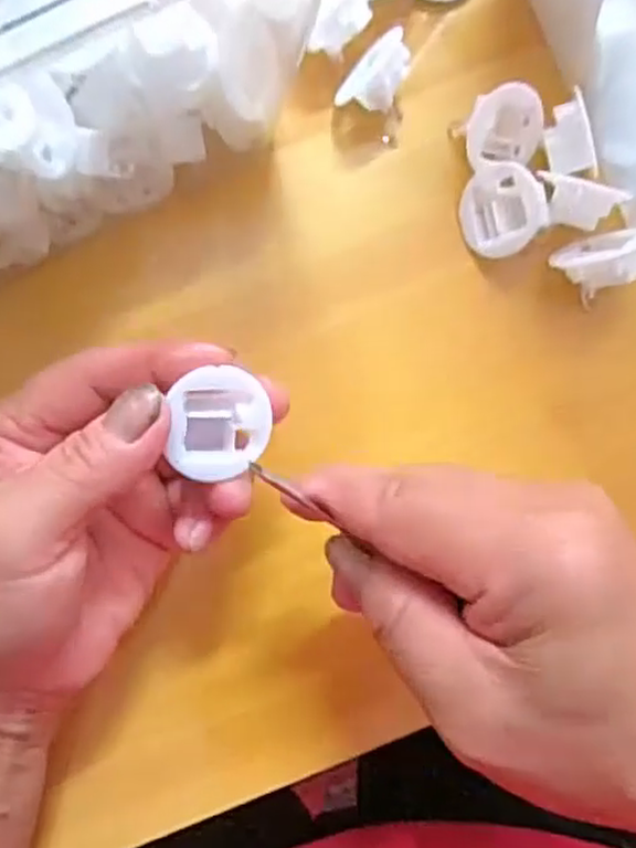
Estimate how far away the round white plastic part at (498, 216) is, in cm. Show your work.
Edge pixels: (504, 161), (504, 258)
True size: about 3.6 cm
Apparent size = 258 - 161 = 97 px
Focal length: about 760 px
Distance from the camera = focal length * true size / apparent size = 760 * 3.6 / 97 = 28.2 cm
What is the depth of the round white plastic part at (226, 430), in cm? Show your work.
Edge pixels: (219, 364), (219, 482)
True size: about 3.4 cm
Apparent size = 482 - 364 = 118 px
Distance from the camera = focal length * true size / apparent size = 760 * 3.4 / 118 = 21.9 cm
